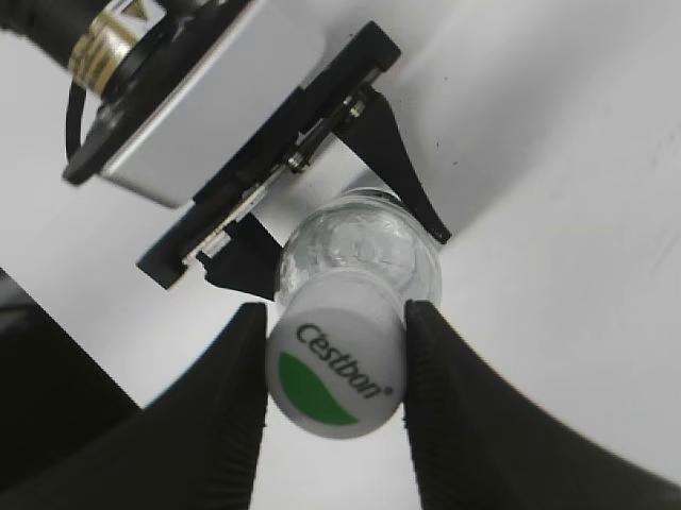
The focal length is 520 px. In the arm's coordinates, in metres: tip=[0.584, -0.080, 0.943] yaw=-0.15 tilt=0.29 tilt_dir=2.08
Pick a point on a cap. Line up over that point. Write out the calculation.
Cap: pixel (335, 372)
Spot straight below the gripper: (338, 344)
Gap right in the image ≈ 0.002 m
Gap up in the image ≈ 0.000 m
Image right, in the arm's axes = (cos(yaw), sin(yaw)) = (cos(-0.15), sin(-0.15)) = (0.989, -0.149)
Image up, in the arm's axes = (-sin(yaw), cos(yaw)) = (0.149, 0.989)
Move = gap right × image right + gap up × image up = 0.002 × (0.989, -0.149) + 0.000 × (0.149, 0.989) = (0.002, 0.000) m
Target = tip + move = (0.584, -0.080) + (0.002, 0.000) = (0.586, -0.080) m
Length of the move = √(0.002² + 0.000²) = 0.002 m
Already lined up (within 0.02 m)? 0.002 < 0.02, so yes
